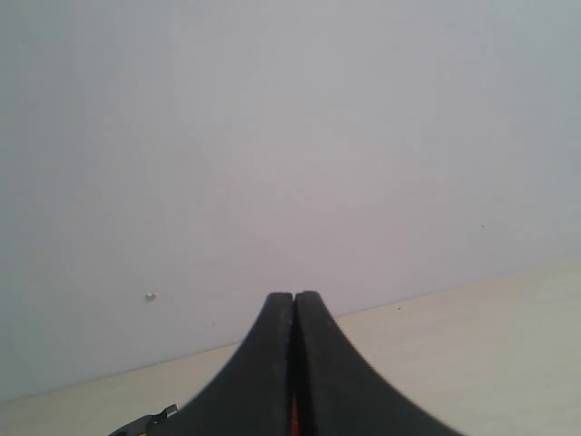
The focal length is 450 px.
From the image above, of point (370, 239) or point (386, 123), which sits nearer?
point (386, 123)

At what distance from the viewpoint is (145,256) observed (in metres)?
0.74

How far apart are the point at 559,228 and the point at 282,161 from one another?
15.60 inches

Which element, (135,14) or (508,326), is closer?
(508,326)

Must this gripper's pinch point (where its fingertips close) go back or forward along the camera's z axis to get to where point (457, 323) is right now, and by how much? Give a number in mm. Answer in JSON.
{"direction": "forward", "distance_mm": 459}

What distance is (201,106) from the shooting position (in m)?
0.65

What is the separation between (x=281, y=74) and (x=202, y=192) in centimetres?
21.4

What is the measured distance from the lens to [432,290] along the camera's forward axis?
2.224ft

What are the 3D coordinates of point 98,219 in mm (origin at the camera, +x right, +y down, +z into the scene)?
(-309, 31, 729)

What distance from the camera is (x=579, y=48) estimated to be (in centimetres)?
55.7

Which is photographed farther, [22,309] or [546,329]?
[22,309]

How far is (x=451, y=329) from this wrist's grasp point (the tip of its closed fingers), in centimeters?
51.2

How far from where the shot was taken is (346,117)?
622 mm

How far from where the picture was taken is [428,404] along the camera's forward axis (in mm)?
457

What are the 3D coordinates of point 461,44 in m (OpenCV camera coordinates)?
(0.219, -0.199, 0.574)

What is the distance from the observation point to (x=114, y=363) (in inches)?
31.70

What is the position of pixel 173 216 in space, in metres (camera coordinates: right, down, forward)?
(-0.182, 0.026, 0.708)

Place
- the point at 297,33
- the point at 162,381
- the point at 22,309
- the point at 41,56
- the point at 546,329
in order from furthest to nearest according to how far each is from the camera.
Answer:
the point at 22,309
the point at 162,381
the point at 41,56
the point at 297,33
the point at 546,329

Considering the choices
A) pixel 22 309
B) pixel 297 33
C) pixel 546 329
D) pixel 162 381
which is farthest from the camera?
pixel 22 309

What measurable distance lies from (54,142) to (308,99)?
399mm

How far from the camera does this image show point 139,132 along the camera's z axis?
0.67m

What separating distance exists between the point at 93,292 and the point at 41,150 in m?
0.25

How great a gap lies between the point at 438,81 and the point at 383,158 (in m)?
0.12

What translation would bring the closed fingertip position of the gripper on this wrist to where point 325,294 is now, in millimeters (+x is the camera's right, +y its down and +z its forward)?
(56, 116, 589)

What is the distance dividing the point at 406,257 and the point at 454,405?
0.26 m

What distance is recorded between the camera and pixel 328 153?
641 millimetres

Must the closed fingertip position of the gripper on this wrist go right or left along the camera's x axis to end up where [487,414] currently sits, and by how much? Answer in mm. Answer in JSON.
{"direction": "right", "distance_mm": 181}
